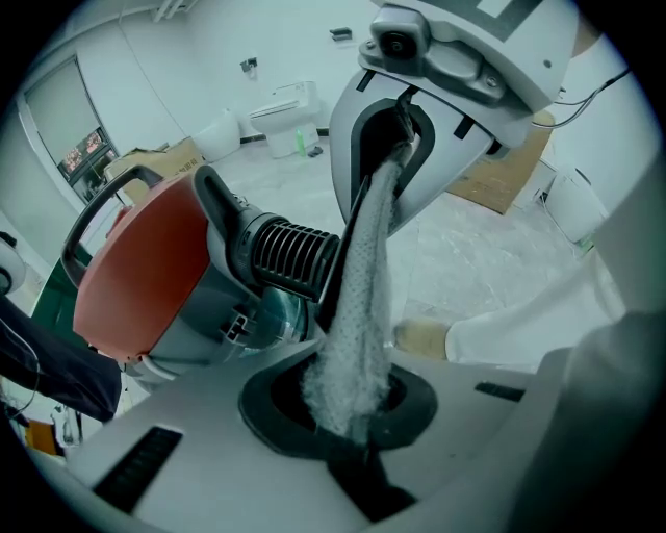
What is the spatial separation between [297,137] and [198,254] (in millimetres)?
1481

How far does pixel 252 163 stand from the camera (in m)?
1.277

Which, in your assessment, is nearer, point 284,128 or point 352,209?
point 352,209

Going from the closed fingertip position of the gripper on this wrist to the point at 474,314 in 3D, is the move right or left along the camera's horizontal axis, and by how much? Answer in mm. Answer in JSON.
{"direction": "right", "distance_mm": 469}

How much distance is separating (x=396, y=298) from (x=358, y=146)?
474 millimetres

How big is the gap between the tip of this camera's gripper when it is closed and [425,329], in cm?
39.1

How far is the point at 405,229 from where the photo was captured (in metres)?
0.637

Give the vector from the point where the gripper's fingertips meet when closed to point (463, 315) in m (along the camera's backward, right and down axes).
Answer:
(-0.302, 0.422, 0.119)

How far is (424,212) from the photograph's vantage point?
0.693 meters

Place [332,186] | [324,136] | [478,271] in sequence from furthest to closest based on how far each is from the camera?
[324,136]
[332,186]
[478,271]

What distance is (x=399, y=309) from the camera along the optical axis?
0.453 m

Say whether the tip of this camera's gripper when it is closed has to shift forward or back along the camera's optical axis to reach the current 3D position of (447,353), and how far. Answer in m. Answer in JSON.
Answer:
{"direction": "forward", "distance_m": 0.181}

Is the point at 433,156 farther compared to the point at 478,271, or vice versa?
the point at 478,271

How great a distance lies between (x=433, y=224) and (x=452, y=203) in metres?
0.271

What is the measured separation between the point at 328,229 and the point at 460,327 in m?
0.574

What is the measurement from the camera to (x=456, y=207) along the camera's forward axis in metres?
0.710

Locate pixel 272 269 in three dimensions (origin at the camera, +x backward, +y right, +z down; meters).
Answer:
(-0.095, -0.038, 0.004)

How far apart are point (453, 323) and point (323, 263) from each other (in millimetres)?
534

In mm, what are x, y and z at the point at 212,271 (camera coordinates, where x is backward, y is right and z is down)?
(-105, -92, 6)

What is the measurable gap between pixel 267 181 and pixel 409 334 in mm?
1182

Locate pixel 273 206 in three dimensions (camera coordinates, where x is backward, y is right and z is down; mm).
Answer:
(-798, -319, -309)

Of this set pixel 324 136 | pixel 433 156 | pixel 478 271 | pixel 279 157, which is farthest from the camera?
pixel 324 136

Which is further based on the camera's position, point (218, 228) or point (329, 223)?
point (329, 223)

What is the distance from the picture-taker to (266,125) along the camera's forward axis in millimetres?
957

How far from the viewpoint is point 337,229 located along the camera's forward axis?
0.656m

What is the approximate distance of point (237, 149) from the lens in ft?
5.873

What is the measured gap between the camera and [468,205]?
717 millimetres
